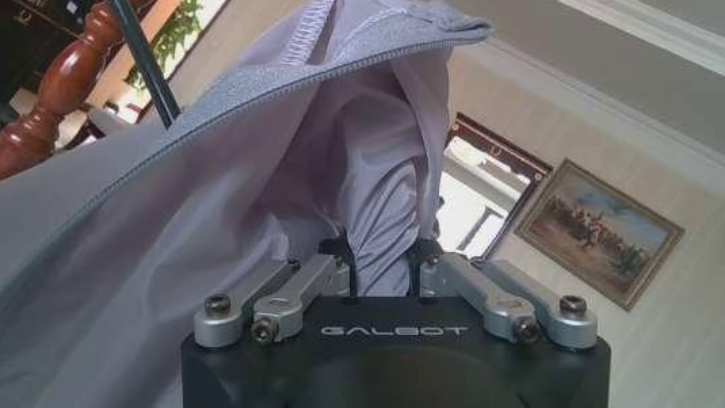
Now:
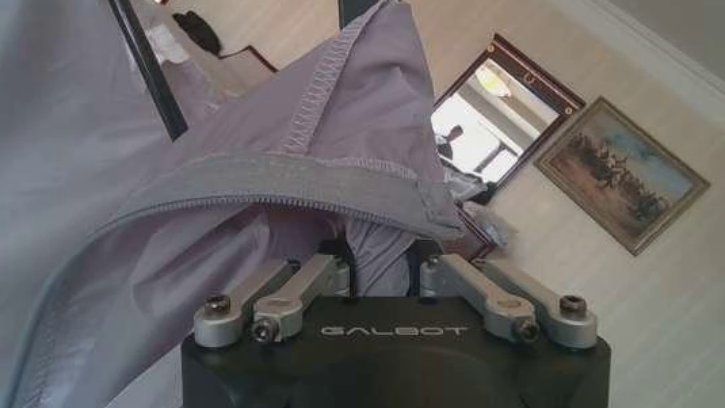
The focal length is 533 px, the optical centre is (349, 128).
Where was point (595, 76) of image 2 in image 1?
[556, 140]
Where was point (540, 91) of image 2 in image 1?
[508, 161]
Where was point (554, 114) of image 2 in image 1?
[527, 180]
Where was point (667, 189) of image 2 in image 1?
[645, 240]
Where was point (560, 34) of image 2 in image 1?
[517, 105]
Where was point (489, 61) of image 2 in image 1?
[457, 139]
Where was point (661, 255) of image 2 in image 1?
[653, 306]
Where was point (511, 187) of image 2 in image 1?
[497, 258]
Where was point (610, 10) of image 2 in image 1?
[559, 77]
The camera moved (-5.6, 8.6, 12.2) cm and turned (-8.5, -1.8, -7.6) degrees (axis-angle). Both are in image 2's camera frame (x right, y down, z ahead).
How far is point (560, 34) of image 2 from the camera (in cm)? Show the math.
Match in image 1: (517, 105)
Lens distortion: small
With the camera's turn undone = (517, 105) rotated by (8.5, 1.8, 7.6) degrees = (545, 49)
Shift in x = 545 - 560 = -15 px
Pixels from centre = 545 - 349 = 196 px
Depth = (focal length * move right - pixels from centre * move ahead) / shift = (533 * (-5.6) - 196 * 12.2) / (-15) = (-2984.8 - 2391.2) / (-15) = -5376 / (-15) = 358.4 cm
